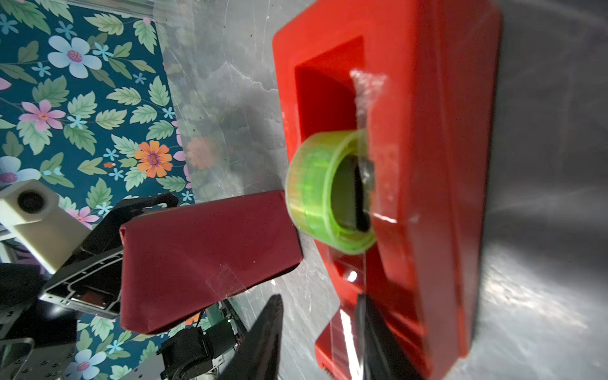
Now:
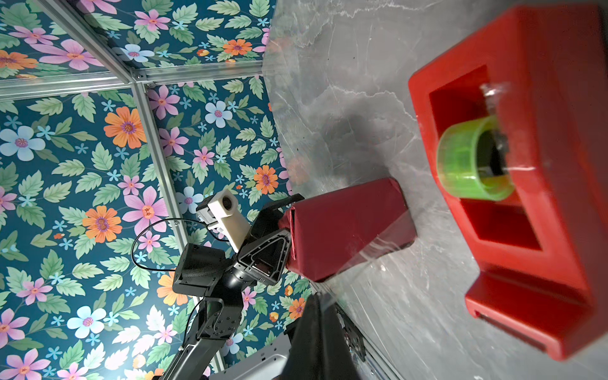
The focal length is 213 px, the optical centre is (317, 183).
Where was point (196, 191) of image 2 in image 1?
[25, 164]
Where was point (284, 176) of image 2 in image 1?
[181, 158]
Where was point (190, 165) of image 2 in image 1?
[14, 124]
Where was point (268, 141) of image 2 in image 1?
[161, 111]
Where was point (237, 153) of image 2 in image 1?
[108, 119]
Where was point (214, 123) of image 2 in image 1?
[66, 69]
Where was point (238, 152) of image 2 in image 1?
[110, 118]
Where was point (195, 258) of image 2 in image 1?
out of view
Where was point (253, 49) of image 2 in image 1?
out of view
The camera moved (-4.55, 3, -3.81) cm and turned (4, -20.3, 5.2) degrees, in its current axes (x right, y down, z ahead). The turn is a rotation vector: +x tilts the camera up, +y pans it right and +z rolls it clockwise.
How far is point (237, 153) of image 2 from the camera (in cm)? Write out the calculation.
In image 1: (108, 119)
Lens distortion: small
Without the rotation = (108, 119) rotated by (-4, 20.3, -5.2) degrees = (220, 159)
Shift in x = 220 − 237 = -17 px
Pixels from centre = 220 − 317 = -97 px
Depth = (focal length × move right − pixels from centre × move ahead) / shift = (213 × (-4.55) − (-97) × (-3.81)) / (-17) = (-969.15 − 369.57) / (-17) = -1338.72 / (-17) = 78.7 cm
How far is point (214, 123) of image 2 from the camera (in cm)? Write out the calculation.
In image 1: (66, 69)
Lens distortion: small, but non-square pixels can throw off triangulation
Depth by eye ≈ 74.8 cm
